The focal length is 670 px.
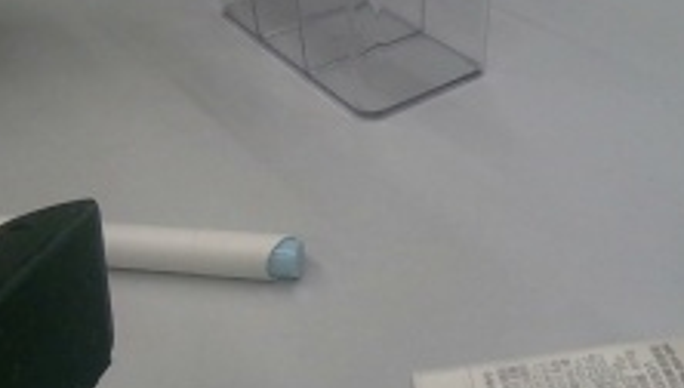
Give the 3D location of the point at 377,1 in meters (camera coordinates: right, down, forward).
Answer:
(0.012, -0.063, 0.216)

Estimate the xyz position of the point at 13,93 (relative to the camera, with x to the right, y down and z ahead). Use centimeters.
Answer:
(-13.4, -4.1, 27.3)

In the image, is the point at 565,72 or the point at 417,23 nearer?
the point at 417,23

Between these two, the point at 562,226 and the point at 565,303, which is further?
the point at 562,226

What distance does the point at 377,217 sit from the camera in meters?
0.202

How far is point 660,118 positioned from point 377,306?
0.129 meters

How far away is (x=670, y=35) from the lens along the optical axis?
0.911 ft

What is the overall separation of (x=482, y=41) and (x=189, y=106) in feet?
0.375

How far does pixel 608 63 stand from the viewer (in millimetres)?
263

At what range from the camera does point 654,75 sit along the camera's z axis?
0.254m

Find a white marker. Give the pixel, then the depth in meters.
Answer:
[174,250], 0.184 meters

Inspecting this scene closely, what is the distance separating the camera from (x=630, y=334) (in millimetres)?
163

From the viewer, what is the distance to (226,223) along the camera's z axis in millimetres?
204

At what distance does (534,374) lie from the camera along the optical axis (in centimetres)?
13.2

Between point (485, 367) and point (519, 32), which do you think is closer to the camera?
point (485, 367)

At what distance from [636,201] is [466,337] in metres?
0.075

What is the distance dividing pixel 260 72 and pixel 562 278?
15.2 cm

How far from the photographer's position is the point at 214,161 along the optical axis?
0.751 feet
